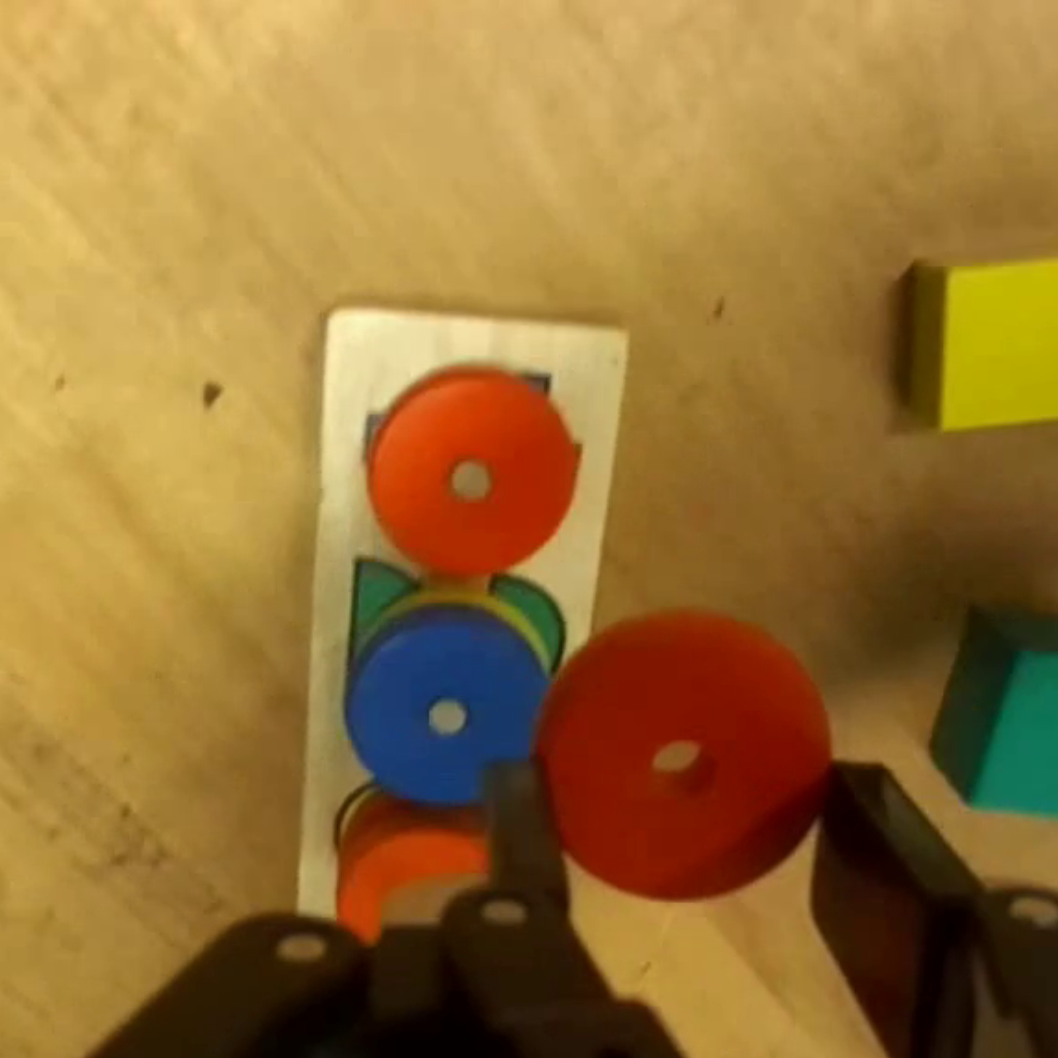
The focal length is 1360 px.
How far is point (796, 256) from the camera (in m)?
0.242
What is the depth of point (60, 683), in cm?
27.4
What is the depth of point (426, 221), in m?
0.240
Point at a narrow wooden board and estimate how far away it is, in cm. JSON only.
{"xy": [367, 344], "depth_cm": 24.2}
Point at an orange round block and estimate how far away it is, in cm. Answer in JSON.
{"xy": [616, 711], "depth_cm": 16.2}
